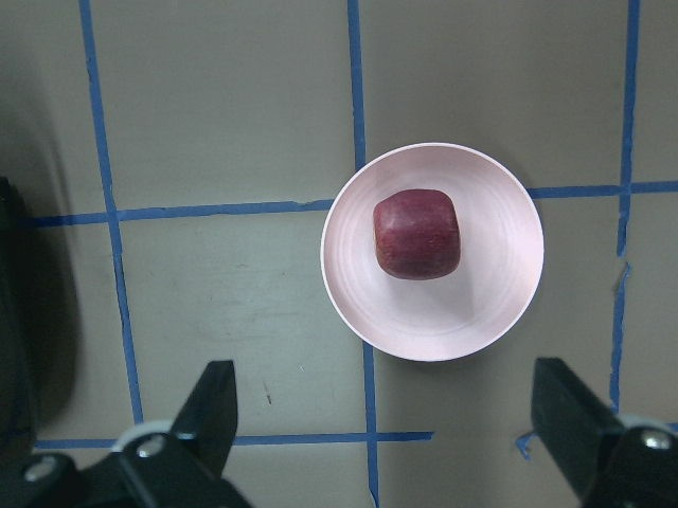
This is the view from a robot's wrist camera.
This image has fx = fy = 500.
1. How much lateral travel brings the tool tip in line with the plate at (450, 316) (centimetres)? Just the number. Use signs: + is right.
+7.9
2. If the gripper moves 60 centimetres in the direction it points, is it still short of the plate, or not? Answer yes or no.
No
